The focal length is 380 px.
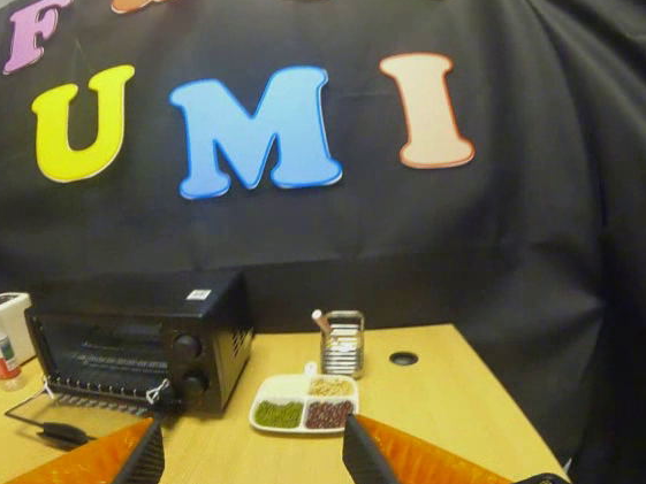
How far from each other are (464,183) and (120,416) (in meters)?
0.880

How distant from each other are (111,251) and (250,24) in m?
0.783

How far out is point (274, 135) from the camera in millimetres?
827

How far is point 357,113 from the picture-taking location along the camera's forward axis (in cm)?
82.7

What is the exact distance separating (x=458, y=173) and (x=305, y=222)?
39.4 centimetres

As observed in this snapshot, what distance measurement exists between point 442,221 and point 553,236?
0.965 ft

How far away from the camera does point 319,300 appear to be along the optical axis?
0.864 m

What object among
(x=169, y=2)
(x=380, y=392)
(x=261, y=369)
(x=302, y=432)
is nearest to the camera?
(x=302, y=432)

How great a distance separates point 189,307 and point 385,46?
828mm

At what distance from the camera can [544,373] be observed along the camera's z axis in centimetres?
77.7

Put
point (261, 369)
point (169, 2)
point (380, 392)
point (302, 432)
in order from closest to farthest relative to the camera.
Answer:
point (302, 432) < point (380, 392) < point (261, 369) < point (169, 2)

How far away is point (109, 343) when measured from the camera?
598mm

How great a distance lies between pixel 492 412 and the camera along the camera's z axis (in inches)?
18.35

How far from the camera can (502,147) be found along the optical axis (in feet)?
2.698

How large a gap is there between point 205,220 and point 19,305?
548 millimetres

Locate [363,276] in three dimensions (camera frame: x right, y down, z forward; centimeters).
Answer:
(9.6, 9.0, 85.8)

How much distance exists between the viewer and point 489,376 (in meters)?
0.582

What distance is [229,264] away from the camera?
0.858m

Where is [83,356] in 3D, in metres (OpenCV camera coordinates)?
(-0.450, 0.249, 0.565)

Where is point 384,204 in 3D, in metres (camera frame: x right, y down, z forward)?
(0.143, -0.099, 0.843)

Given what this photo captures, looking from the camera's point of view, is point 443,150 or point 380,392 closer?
point 380,392

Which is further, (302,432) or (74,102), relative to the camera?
(74,102)
